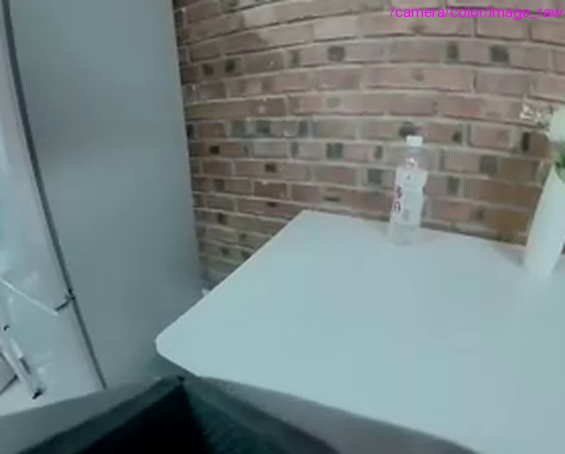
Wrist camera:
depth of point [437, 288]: 21.5 inches.
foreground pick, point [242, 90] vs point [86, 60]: Point [86, 60].
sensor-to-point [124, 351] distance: 28.3 inches.
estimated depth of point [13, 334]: 30.3 inches.
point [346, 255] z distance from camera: 25.4 inches.
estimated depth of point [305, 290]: 21.1 inches.
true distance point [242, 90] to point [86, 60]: 16.7 inches.
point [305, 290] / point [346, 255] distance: 5.9 inches.
